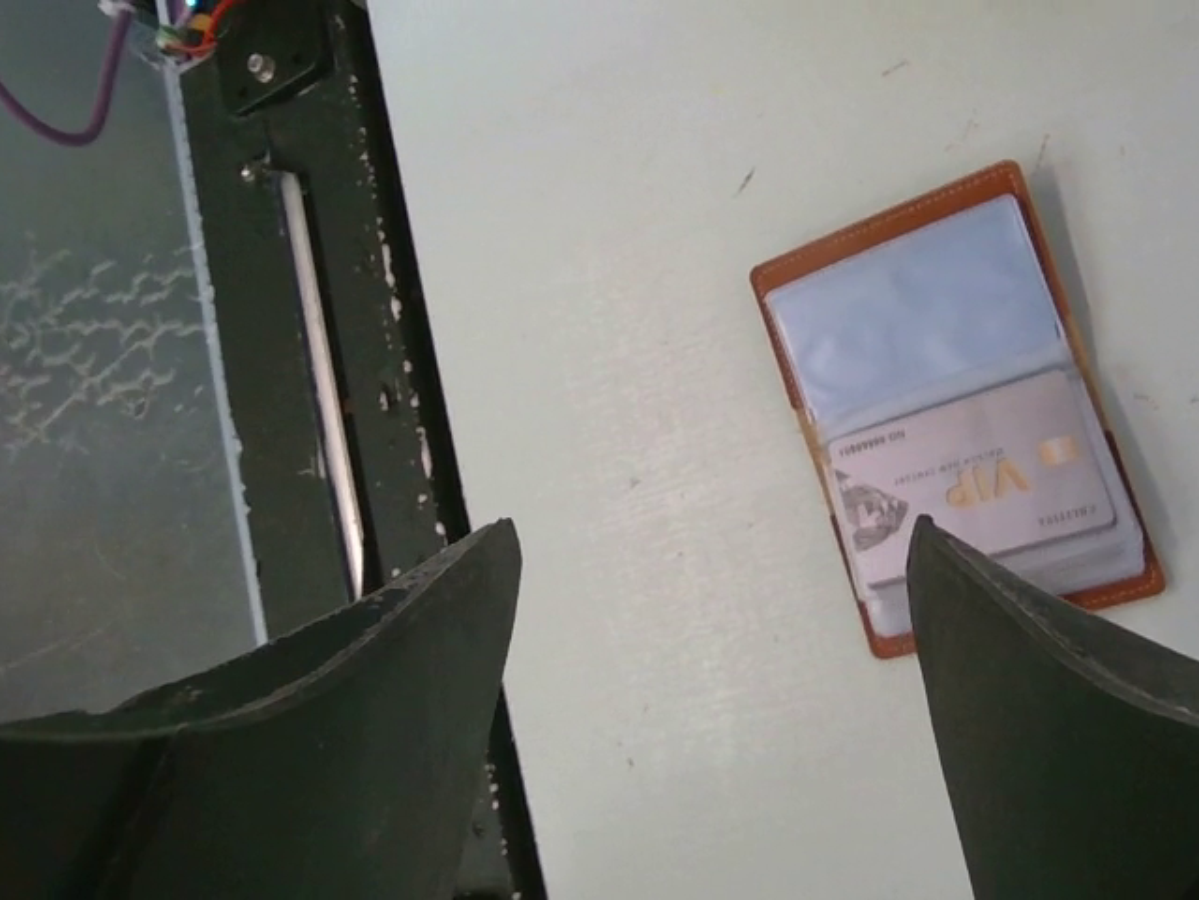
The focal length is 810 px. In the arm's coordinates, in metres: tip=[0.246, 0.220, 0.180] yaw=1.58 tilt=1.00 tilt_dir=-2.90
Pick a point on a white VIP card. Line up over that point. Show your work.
White VIP card: at (984, 464)
Where the gripper would land: (858, 523)
Gap right in the picture ~ 0.044 m
Gap up in the picture ~ 0.021 m
Picture right, in the arm's axes = (cos(yaw), sin(yaw)) = (cos(1.58), sin(1.58)) = (-0.009, 1.000)
Picture up, in the arm's axes = (-sin(yaw), cos(yaw)) = (-1.000, -0.009)
Move = gap right * picture right + gap up * picture up = 0.044 * (-0.009, 1.000) + 0.021 * (-1.000, -0.009) = (-0.021, 0.044) m
Target = tip + move = (0.246, 0.220) + (-0.021, 0.044) = (0.225, 0.264) m
Length of the move = sqrt((-0.021)**2 + 0.044**2) = 0.049 m
Lined up to begin with (within 0.02 m)? 0.049 >= 0.02, so no
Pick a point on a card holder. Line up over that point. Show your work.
Card holder: at (935, 370)
Where the gripper would land: (858, 523)
Gap right in the picture ~ 0.029 m
Gap up in the picture ~ 0.055 m
Picture right, in the arm's axes = (cos(yaw), sin(yaw)) = (cos(1.58), sin(1.58)) = (-0.009, 1.000)
Picture up, in the arm's axes = (-sin(yaw), cos(yaw)) = (-1.000, -0.009)
Move = gap right * picture right + gap up * picture up = 0.029 * (-0.009, 1.000) + 0.055 * (-1.000, -0.009) = (-0.055, 0.029) m
Target = tip + move = (0.246, 0.220) + (-0.055, 0.029) = (0.191, 0.249) m
Length of the move = sqrt((-0.055)**2 + 0.029**2) = 0.062 m
Lined up to begin with (within 0.02 m)? 0.062 >= 0.02, so no
